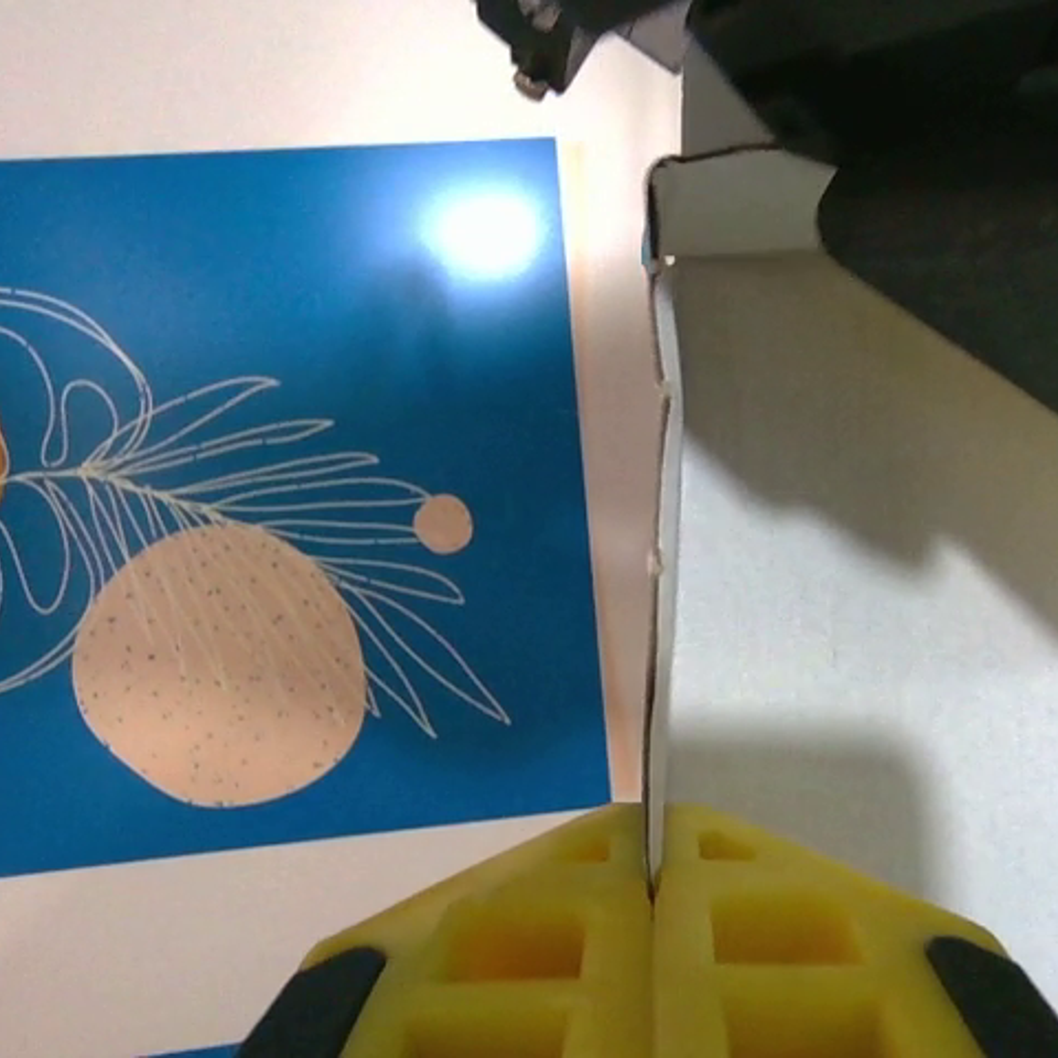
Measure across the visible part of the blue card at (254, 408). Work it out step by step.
True span: about 41.8 cm
Edges: (244, 152), (273, 843)
Apparent span = sqrt((273 - 244)^2 + (843 - 152)^2) = 692 px
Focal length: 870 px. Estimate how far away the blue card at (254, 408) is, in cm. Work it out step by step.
Distance from the camera = focal length * true span / apparent span = 870 * 41.8 / 692 = 52.6 cm
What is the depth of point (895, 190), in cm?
7.6
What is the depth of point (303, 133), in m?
0.51
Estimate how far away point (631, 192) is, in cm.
52.7
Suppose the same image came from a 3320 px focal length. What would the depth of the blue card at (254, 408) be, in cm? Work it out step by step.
Distance from the camera = focal length * true span / apparent span = 3320 * 41.8 / 692 = 200.5 cm
